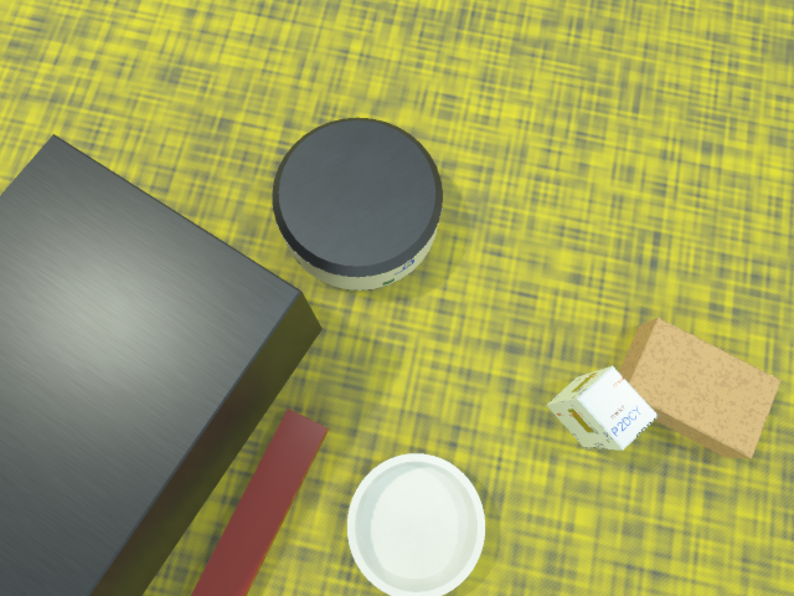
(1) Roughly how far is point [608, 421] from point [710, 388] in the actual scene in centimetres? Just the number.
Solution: 6.8
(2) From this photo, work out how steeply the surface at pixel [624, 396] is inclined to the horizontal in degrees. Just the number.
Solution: 0
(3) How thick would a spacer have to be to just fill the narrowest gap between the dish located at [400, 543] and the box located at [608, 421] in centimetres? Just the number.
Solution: 5.6
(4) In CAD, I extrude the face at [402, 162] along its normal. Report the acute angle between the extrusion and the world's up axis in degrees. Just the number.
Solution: 0
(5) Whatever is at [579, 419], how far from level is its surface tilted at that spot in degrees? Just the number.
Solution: 90
